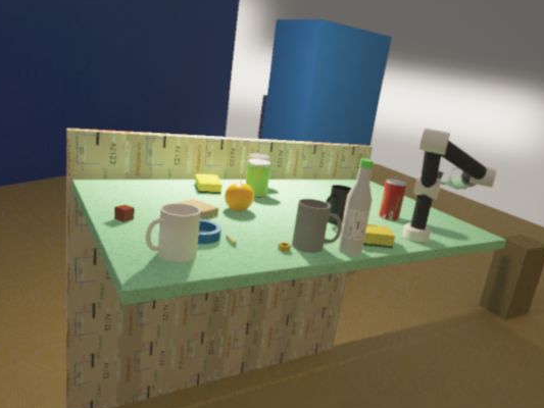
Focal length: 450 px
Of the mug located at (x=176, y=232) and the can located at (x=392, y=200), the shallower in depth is the mug.
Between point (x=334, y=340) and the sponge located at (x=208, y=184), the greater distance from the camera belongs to point (x=334, y=340).
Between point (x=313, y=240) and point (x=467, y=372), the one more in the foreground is point (x=313, y=240).
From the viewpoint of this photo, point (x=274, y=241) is 1.09 metres away.
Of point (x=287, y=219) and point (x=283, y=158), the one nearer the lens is point (x=287, y=219).
